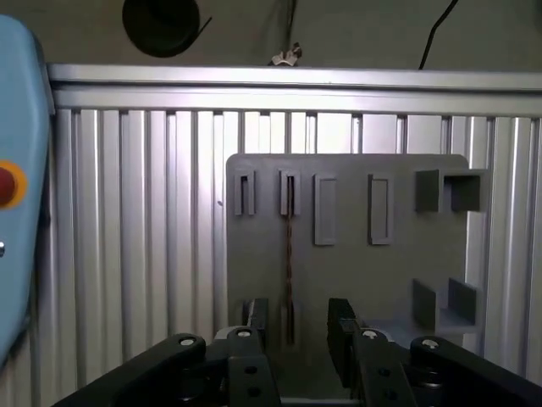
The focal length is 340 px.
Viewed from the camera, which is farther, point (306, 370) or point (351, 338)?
point (306, 370)

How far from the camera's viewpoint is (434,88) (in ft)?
0.944

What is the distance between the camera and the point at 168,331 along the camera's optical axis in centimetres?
29.1

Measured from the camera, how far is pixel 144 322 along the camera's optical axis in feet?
0.954

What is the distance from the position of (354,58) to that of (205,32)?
485 millimetres

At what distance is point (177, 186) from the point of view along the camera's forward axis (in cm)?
28.5

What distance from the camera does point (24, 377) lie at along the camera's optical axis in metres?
0.290

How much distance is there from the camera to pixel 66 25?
1.058 metres

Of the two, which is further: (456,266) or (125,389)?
(456,266)

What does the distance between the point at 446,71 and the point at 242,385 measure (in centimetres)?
30.4

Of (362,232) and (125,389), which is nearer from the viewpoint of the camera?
(125,389)

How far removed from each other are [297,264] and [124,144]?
17.9cm

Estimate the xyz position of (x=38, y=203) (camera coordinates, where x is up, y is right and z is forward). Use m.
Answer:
(0.003, -0.181, 0.257)

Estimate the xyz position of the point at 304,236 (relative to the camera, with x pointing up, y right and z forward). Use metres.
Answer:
(-0.025, 0.028, 0.282)

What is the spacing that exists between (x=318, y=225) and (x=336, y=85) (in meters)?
0.121

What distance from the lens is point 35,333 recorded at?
0.952ft

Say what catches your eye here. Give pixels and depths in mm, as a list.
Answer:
- red button [6, 186]: 237 mm
- grey holder tray [364, 281]: 287 mm

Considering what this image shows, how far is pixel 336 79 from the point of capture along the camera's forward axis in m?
0.283
